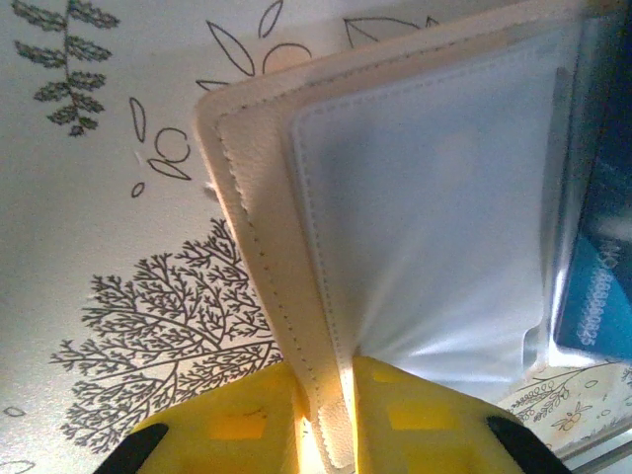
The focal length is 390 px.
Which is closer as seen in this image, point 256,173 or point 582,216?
point 256,173

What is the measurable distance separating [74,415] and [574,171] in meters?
0.120

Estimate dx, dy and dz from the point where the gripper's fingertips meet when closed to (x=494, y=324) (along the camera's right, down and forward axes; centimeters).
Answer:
(4.3, -1.2, 0.4)

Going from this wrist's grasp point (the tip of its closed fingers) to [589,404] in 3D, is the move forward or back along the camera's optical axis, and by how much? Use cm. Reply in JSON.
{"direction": "forward", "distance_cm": 5.2}

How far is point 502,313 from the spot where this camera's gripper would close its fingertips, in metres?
0.047

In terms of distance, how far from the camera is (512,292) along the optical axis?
0.095 m

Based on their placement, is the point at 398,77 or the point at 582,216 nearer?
the point at 398,77

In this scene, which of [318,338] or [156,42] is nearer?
[156,42]

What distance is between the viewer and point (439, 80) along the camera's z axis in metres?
0.068

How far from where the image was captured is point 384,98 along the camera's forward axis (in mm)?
66

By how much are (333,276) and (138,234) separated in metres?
0.037

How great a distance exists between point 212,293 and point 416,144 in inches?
1.95

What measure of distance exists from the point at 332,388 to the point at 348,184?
0.159 feet

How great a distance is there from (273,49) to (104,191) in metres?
0.038

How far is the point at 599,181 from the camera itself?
84 millimetres

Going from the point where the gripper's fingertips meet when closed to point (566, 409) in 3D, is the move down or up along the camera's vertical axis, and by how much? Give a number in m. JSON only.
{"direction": "down", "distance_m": 0.029}

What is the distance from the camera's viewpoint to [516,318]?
3.92 inches

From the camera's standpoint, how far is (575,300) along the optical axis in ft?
0.323

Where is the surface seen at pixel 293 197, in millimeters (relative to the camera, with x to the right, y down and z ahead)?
(-5, -7, 68)

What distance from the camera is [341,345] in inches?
3.32

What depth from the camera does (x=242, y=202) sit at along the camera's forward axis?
6.7 cm

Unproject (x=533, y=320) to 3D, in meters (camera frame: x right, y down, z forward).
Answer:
(0.058, 0.022, 0.103)

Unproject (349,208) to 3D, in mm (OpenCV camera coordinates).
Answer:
(6, -5, 72)

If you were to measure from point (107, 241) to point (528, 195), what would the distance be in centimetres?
8.7

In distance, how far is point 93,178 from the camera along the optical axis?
0.064 metres
